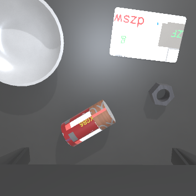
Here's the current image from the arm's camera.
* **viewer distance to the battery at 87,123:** 191 millimetres
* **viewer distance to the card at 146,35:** 193 millimetres
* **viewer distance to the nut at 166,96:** 210 millimetres
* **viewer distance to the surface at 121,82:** 210 millimetres
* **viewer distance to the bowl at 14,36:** 187 millimetres
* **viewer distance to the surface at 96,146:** 237 millimetres
